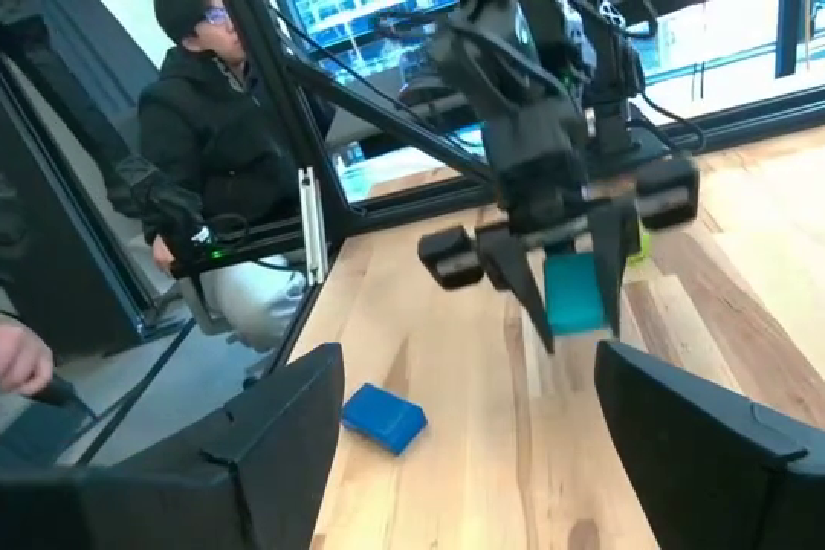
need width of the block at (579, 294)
3.3 centimeters wide.
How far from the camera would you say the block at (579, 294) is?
Roughly 30.6 centimeters.
